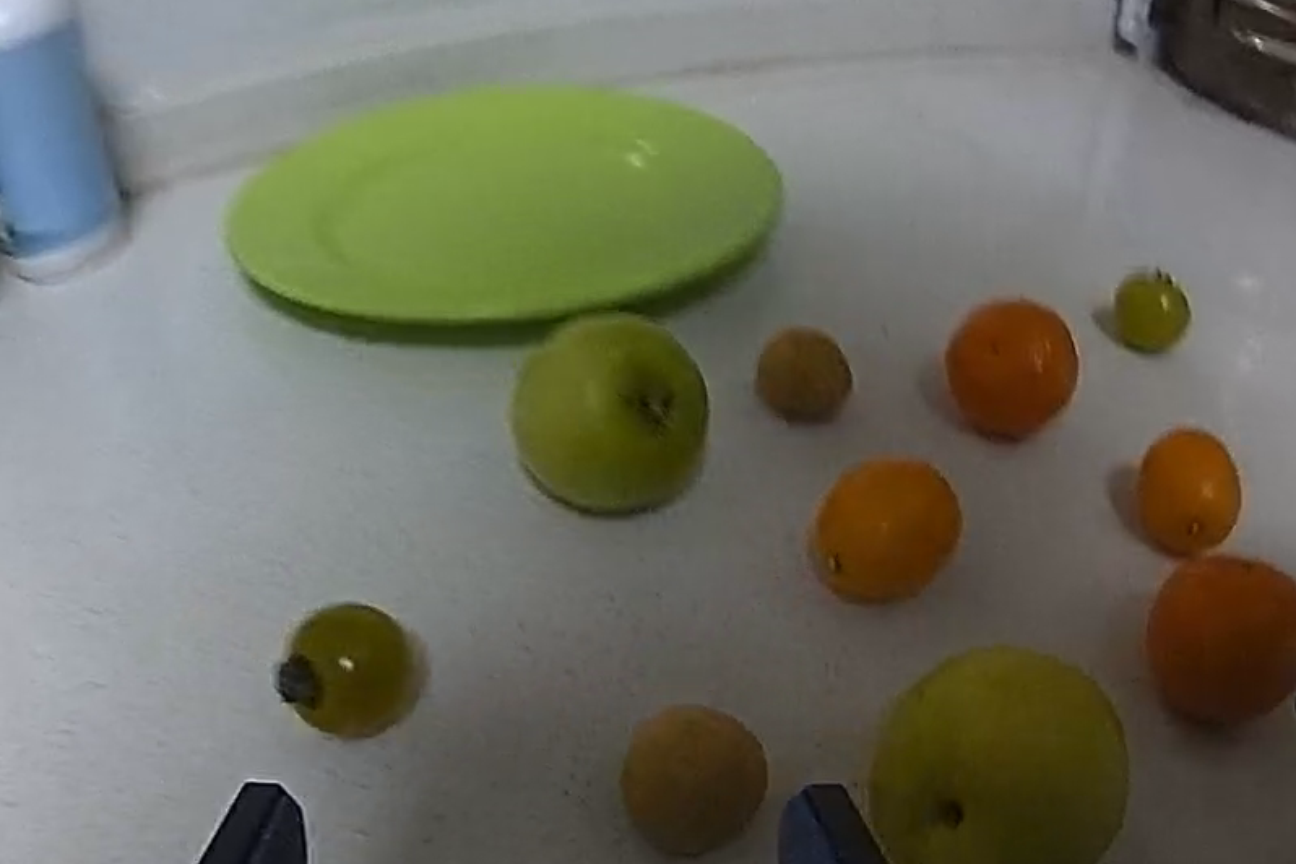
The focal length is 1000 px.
[INFO] the green apple at x=611, y=393 span across: 50mm
[INFO] the green apple at x=611, y=393 vs the green plate at x=475, y=203 farther: the green plate
[INFO] the green apple at x=611, y=393 to the green plate at x=475, y=203 dist: 201mm
